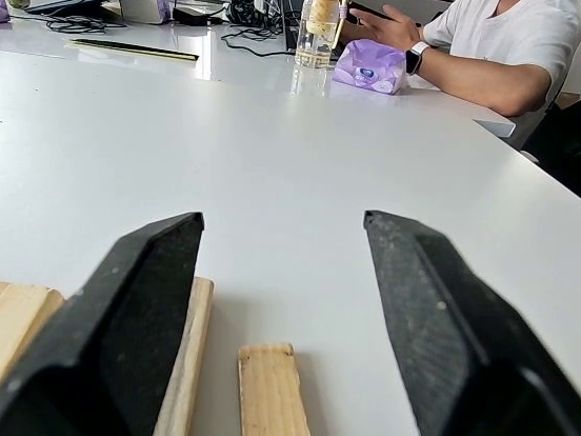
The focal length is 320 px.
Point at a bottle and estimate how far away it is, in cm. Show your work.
Location: (320, 4)
Edge pixels: (302, 9), (338, 14)
Size in pixels = √((338 - 302)² + (14 - 9)²) = 36 px
Physical size ≈ 7.2 cm
Depth = focal length × physical size / size in pixels = 320 × 7.2 / 36 = 64.0 cm
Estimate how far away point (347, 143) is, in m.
0.349
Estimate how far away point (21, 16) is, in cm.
64.8
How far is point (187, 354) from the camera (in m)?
0.117
